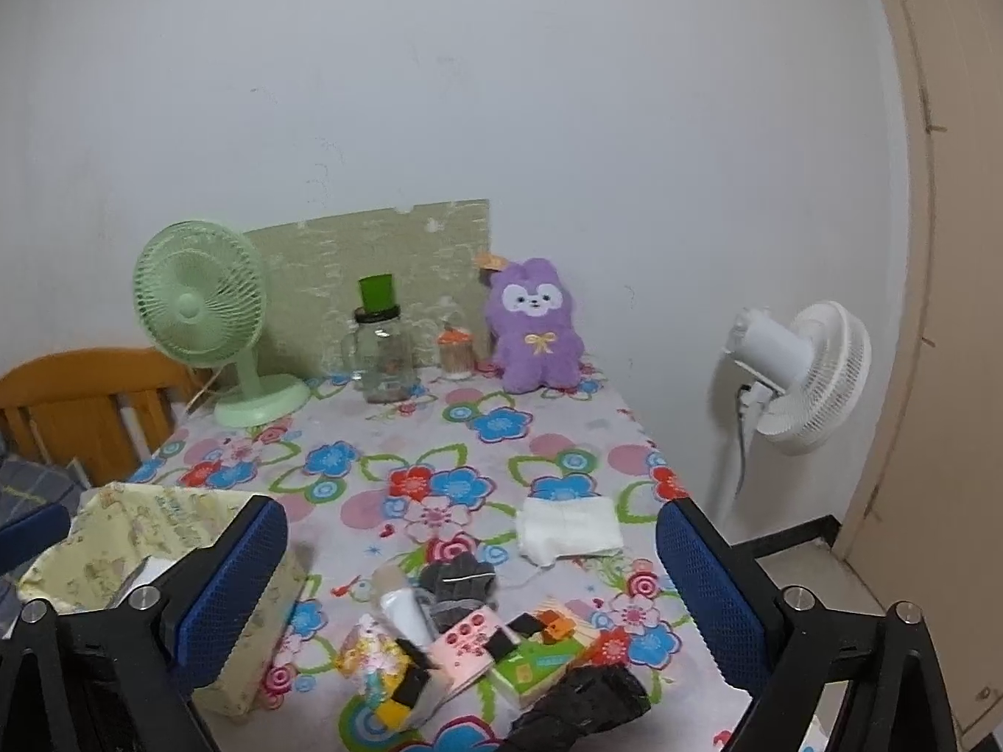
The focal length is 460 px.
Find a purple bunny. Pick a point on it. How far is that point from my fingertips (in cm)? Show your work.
Where the fingertips would meet: at (474, 497), depth ≈ 12.9 cm
Purple bunny: at (529, 304), depth ≈ 68.0 cm
Forward = object depth − fingertip depth = 68.0 − 12.9 = 55.1 cm
Right of the fingertips ≈ 8.9 cm
Down from the fingertips ≈ -13.9 cm
Distance = √(forward² + right² + down²) = √(55.1² + 8.9² + (-13.9)²) = 57.5 cm
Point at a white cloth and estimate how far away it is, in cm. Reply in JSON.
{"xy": [549, 527], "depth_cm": 35.8}
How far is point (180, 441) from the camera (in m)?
0.607
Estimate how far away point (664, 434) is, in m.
0.892
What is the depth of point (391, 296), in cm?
64.5
